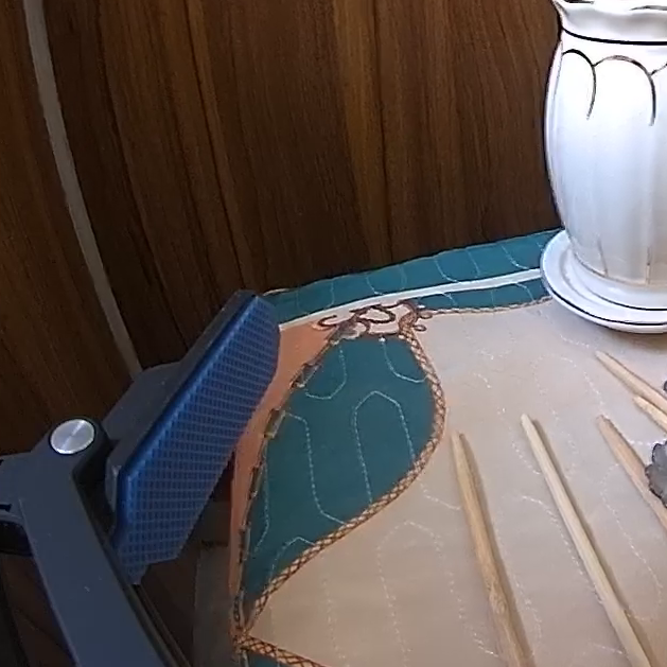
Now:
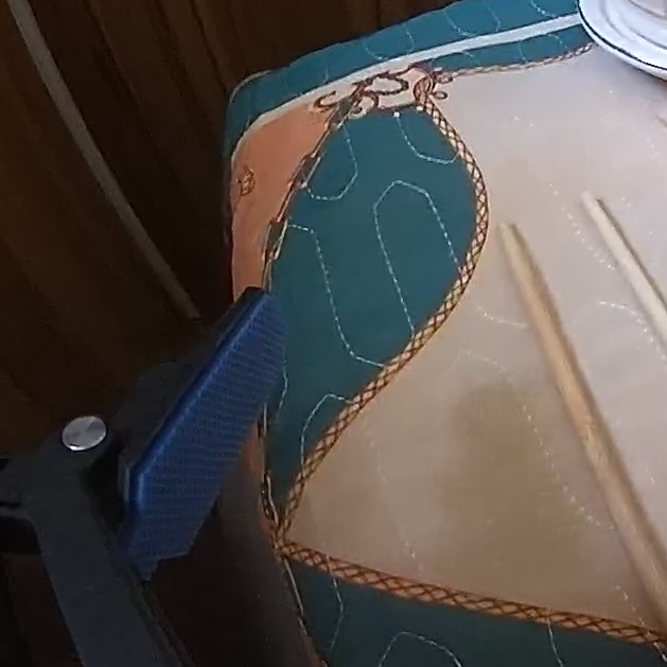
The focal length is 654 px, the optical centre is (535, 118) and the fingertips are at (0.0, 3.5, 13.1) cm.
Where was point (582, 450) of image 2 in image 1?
[486, 600]
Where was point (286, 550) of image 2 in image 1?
[246, 643]
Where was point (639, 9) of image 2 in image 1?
[586, 268]
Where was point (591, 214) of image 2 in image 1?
[526, 431]
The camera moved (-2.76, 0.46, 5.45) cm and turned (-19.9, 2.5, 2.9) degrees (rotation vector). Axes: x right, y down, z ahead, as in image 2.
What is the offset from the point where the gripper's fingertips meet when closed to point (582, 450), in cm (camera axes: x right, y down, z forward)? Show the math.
Match in image 1: (486, 600)
Lens distortion: too large to triangulate
Depth by eye ≈ 14.1 cm
Right of the camera ≈ 1.1 cm
Down from the camera ≈ 7.9 cm
Offset = (right, down, depth) - fingertips = (1.1, 7.9, 14.1) - (0.0, 3.5, 13.1) = (1.1, 4.4, 1.0) cm
Between the fingers? no
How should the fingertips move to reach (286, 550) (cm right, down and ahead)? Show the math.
Match in image 1: (246, 643)
Lens distortion: too large to triangulate
Depth by eye ≈ 12.0 cm
Right of the camera ≈ -5.8 cm
Down from the camera ≈ 10.1 cm
Offset = (right, down, depth) - fingertips = (-5.8, 10.1, 12.0) - (0.0, 3.5, 13.1) = (-5.8, 6.6, -1.1) cm
Between the fingers? no
